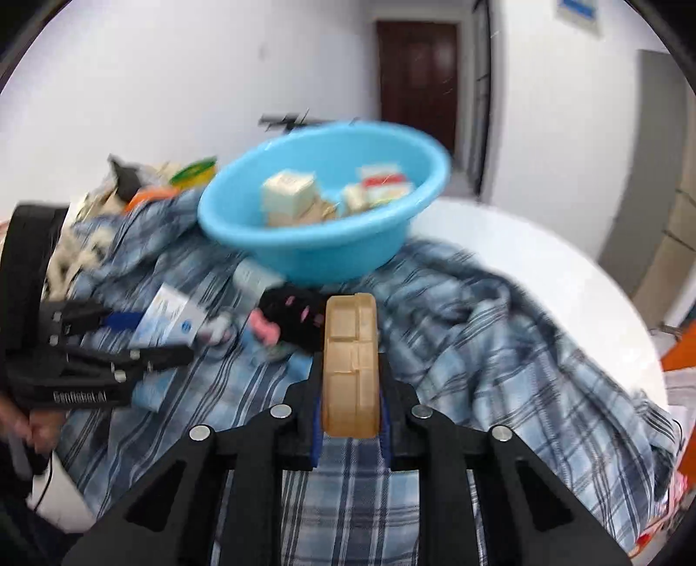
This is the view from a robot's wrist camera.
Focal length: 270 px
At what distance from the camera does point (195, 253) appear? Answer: 344 mm.
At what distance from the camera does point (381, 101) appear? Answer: 3300 mm.
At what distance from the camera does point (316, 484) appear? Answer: 161 mm.
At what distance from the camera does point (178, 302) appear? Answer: 168 mm.
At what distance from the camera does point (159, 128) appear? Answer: 632 mm.
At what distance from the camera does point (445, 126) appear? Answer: 3282 mm.
